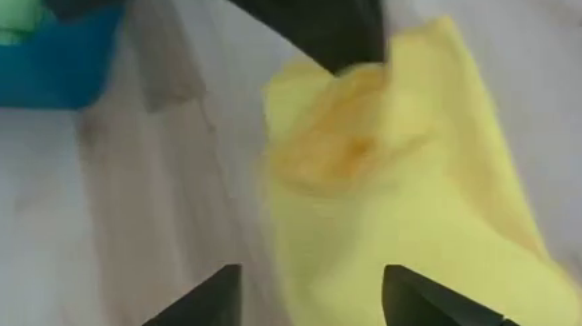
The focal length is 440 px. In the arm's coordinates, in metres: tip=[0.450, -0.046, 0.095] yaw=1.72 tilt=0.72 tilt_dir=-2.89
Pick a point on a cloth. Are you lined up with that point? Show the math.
Cloth: at (394, 190)
Going straight down, the gripper lands at: (314, 316)
Gap right in the picture ≈ 0.037 m
Gap up in the picture ≈ 0.054 m
Picture right, in the arm's axes = (cos(yaw), sin(yaw)) = (cos(1.72), sin(1.72)) = (-0.149, 0.989)
Picture up, in the arm's axes = (-sin(yaw), cos(yaw)) = (-0.989, -0.149)
Move = gap right × picture right + gap up × picture up = 0.037 × (-0.149, 0.989) + 0.054 × (-0.989, -0.149) = (-0.059, 0.029) m
Target = tip + move = (0.450, -0.046) + (-0.059, 0.029) = (0.391, -0.017) m
Distance to move = √((-0.059)² + 0.029²) = 0.066 m
Lined up (within 0.02 m)? 0.066 ≥ 0.02, so no
